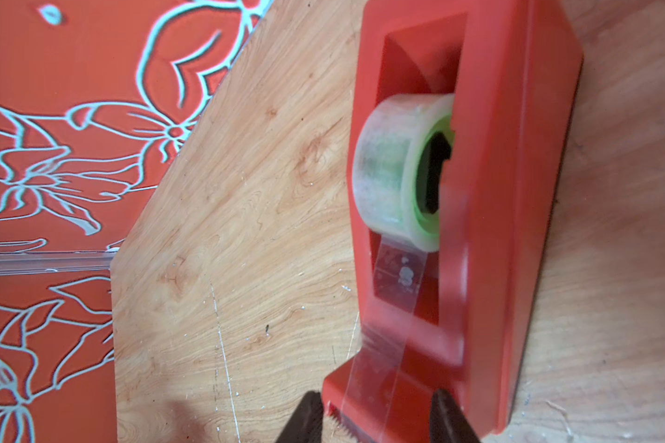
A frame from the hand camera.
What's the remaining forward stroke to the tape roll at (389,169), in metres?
The tape roll at (389,169): 0.023 metres.
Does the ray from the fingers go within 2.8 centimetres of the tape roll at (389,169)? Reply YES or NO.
NO
